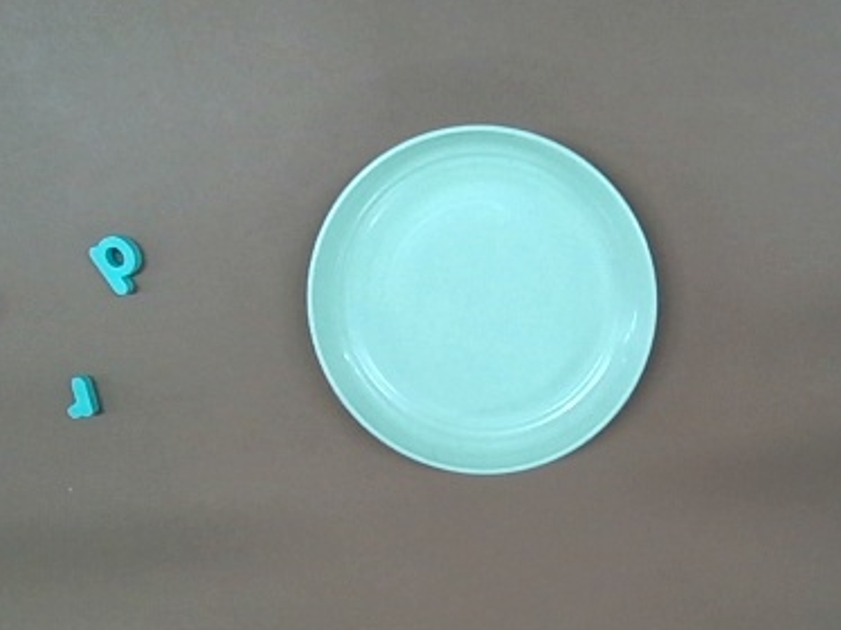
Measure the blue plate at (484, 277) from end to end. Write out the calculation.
True span ~ 19.9 cm
Endpoints: (482, 127), (482, 473)
Span in the image = 473 - 127 = 346 px
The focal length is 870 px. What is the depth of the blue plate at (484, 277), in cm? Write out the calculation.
Depth = focal length * true span / span in the image = 870 * 19.9 / 346 = 50.0 cm
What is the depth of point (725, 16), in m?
0.47
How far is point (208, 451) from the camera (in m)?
0.55
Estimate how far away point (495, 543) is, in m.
0.56
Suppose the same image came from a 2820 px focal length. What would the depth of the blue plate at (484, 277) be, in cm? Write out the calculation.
Depth = focal length * true span / span in the image = 2820 * 19.9 / 346 = 162.2 cm
